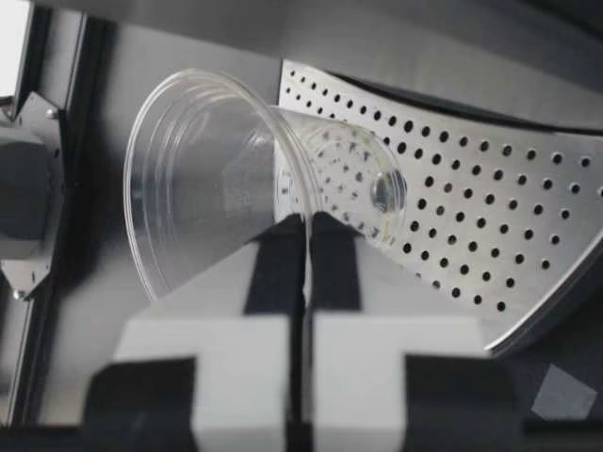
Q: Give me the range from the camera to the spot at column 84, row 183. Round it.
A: 0.57 metres.
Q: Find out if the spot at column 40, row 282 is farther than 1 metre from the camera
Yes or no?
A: No.
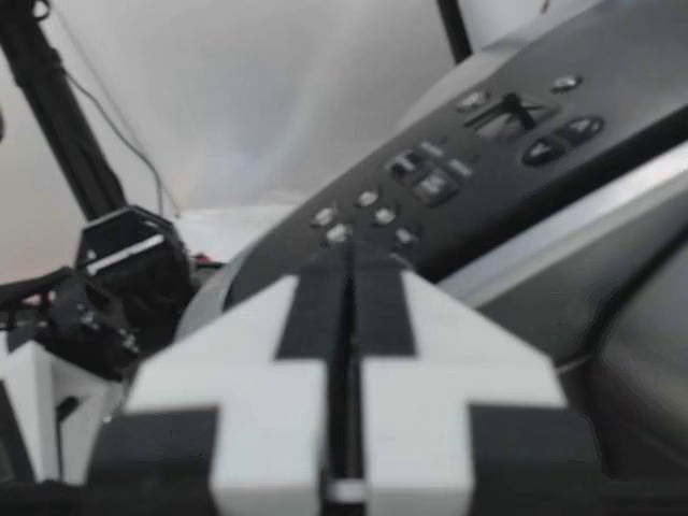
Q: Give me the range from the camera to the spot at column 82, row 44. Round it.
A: 0.86 metres.
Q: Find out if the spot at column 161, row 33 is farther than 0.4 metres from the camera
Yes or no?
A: Yes.
